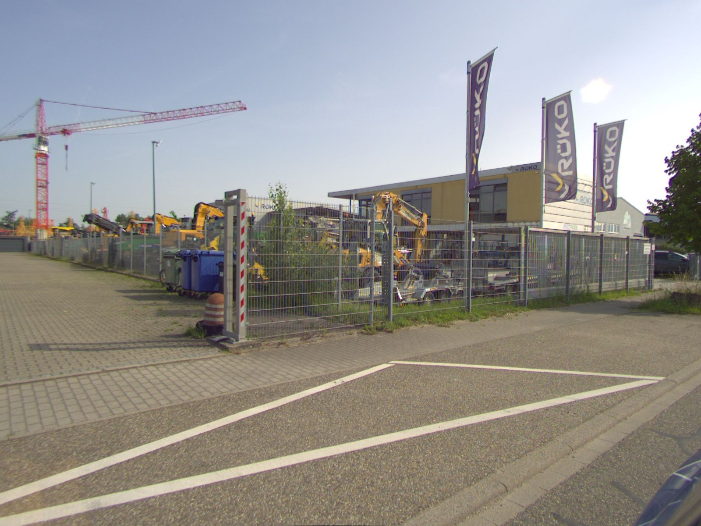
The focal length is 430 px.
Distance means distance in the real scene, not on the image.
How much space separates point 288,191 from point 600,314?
815cm

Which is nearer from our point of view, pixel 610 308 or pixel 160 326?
pixel 160 326

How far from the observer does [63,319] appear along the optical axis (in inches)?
317

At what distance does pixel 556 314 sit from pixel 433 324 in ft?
11.7

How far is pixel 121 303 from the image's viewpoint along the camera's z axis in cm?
1068

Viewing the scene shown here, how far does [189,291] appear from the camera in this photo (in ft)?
40.7

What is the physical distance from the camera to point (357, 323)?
816 cm

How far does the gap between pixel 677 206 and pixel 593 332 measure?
8.35 metres

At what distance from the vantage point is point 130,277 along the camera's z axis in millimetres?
19738

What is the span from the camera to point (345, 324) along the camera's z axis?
7942 millimetres

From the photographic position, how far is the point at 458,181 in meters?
37.7

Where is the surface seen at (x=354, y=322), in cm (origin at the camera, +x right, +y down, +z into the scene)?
(7, 108, 825)

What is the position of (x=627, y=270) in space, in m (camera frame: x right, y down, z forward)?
(10.51, 0.26, 16.86)

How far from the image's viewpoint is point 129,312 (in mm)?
9081

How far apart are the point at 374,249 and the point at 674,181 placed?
34.8 ft

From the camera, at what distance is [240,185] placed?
6071mm

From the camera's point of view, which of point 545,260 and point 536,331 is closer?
point 536,331

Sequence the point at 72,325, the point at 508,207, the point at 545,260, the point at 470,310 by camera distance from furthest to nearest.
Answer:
the point at 508,207
the point at 545,260
the point at 470,310
the point at 72,325

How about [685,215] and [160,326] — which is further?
[685,215]

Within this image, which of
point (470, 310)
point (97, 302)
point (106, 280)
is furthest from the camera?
point (106, 280)

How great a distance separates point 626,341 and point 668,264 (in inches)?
994

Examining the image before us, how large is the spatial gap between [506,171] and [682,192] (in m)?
22.3

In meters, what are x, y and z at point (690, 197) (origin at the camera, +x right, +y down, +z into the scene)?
(9.77, -1.83, 12.80)
